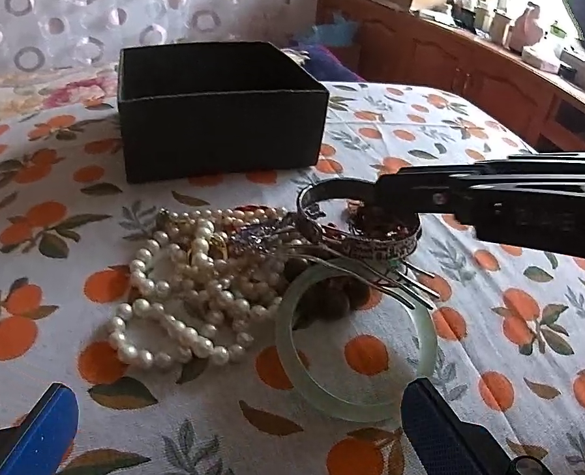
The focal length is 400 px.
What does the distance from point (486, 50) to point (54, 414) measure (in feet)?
5.277

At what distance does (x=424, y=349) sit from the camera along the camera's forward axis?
0.167m

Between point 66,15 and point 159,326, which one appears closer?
point 159,326

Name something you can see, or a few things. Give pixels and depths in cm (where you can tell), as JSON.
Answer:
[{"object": "pearl necklace", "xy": [188, 305]}, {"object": "open black box", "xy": [221, 119], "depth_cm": 22.5}, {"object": "dark patterned metal bangle", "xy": [361, 227]}, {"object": "pale green bangle", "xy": [355, 337]}]

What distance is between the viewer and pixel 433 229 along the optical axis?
0.798 feet

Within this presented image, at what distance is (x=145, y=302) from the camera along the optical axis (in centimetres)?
16.3

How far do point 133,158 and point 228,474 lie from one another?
0.590 feet

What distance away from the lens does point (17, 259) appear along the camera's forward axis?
0.175m

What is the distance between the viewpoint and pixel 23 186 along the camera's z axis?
22.3 cm

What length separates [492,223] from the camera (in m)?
0.118

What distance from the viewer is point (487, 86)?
4.290 ft

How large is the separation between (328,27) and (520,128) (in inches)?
40.69

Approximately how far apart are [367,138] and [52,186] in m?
0.244

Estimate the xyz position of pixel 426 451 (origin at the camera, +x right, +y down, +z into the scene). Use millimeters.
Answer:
(36, 54, 89)

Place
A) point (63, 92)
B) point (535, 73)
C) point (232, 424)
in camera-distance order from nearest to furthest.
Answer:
point (232, 424), point (63, 92), point (535, 73)

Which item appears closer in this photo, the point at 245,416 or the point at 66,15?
the point at 245,416

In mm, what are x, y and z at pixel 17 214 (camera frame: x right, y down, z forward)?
(-164, -18, 202)

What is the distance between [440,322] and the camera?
18.6 centimetres
